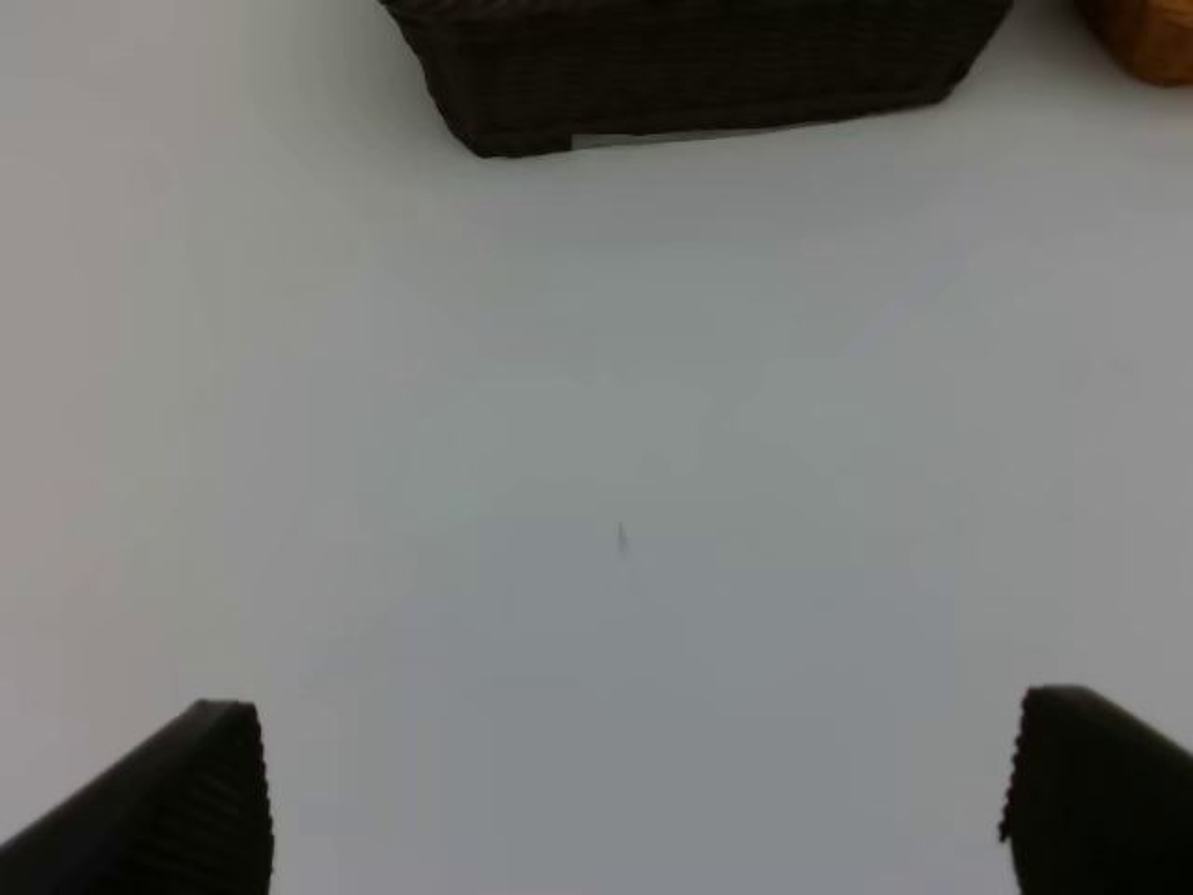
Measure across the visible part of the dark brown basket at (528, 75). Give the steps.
Real size ~ 23.8 cm
Edges: (427, 78), (960, 78)
Size in pixels = 960 - 427 = 533 px
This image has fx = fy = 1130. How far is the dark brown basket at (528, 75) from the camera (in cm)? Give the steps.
Depth = focal length * real size / size in pixels = 1130 * 23.8 / 533 = 50.5 cm
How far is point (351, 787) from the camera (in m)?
0.363
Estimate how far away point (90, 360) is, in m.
0.451
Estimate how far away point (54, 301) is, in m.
0.466
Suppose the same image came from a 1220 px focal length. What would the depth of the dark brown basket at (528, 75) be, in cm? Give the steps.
Depth = focal length * real size / size in pixels = 1220 * 23.8 / 533 = 54.5 cm
